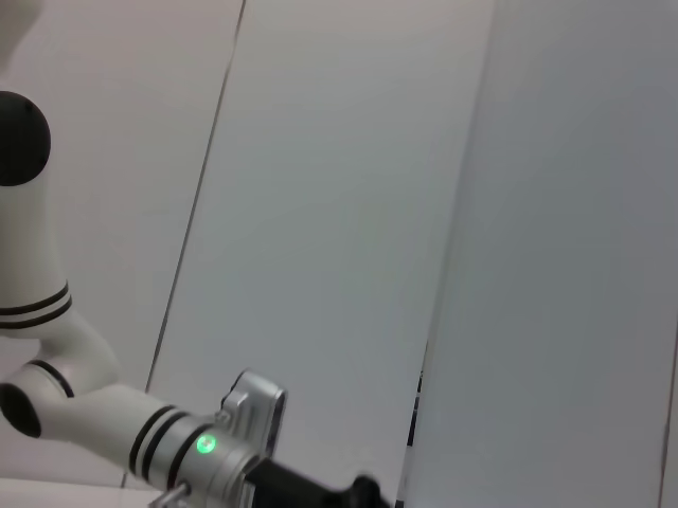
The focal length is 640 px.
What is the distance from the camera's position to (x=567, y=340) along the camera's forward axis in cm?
84.9

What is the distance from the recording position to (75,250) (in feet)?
2.626

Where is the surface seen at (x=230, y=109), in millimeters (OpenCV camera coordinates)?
(-158, -199, 877)

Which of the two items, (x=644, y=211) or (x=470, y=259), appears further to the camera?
(x=470, y=259)

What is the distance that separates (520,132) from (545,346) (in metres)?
0.324

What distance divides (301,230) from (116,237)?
0.815 feet

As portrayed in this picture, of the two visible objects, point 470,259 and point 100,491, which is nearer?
point 100,491

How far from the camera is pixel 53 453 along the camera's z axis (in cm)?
79.1

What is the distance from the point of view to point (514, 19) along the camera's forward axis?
1.030 metres

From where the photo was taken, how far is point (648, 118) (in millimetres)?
830

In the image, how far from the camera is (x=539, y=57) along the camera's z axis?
3.202 feet

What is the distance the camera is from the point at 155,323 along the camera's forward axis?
83.8 centimetres

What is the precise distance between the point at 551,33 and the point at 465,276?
38.7 cm

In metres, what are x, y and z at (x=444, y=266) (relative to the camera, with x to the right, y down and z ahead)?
(0.155, 0.017, 1.009)

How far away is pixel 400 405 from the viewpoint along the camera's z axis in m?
0.995

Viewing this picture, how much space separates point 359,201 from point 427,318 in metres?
0.214

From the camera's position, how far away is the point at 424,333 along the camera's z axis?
3.290 feet

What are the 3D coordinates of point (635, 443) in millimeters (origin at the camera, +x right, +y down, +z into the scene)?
(337, 221, 757)

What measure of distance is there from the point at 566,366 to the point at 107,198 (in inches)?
24.69

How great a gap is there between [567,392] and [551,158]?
0.328m

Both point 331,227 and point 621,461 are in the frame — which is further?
point 331,227
